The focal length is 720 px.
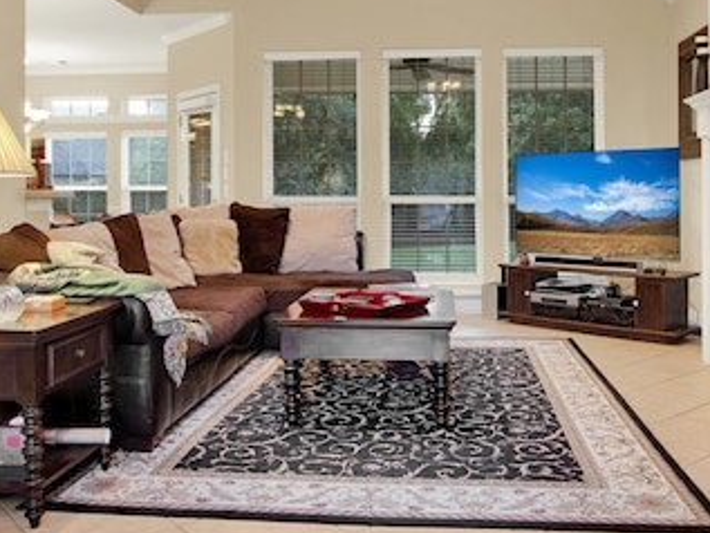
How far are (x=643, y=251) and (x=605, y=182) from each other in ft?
1.95

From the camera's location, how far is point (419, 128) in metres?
6.53

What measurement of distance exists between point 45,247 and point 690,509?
109 inches

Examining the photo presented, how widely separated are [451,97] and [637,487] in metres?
4.57

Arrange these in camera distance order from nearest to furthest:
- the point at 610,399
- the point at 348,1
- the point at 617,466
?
the point at 617,466
the point at 610,399
the point at 348,1

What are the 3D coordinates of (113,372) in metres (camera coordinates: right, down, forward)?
(-0.93, 0.40, 2.89)

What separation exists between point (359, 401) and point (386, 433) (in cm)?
46

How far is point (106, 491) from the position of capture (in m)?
2.57

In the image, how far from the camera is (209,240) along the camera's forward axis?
503 cm

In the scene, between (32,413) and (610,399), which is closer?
(32,413)

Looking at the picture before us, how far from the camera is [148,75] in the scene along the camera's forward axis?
10314mm

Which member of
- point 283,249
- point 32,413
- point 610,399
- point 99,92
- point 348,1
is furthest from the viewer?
point 99,92

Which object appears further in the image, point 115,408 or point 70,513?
point 115,408

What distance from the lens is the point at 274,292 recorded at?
4.54 m

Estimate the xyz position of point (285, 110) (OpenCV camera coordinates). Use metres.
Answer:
(-0.65, -1.47, 6.66)

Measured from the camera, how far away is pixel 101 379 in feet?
9.12

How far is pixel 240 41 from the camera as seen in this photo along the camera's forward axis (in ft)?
21.4

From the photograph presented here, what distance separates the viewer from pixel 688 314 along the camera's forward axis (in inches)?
210

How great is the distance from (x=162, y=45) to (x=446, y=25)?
3.73m

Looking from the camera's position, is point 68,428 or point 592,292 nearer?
point 68,428

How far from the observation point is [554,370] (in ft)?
13.6

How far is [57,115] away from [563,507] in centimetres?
1011

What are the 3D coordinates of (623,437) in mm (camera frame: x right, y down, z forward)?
(1116, 699, 3000)
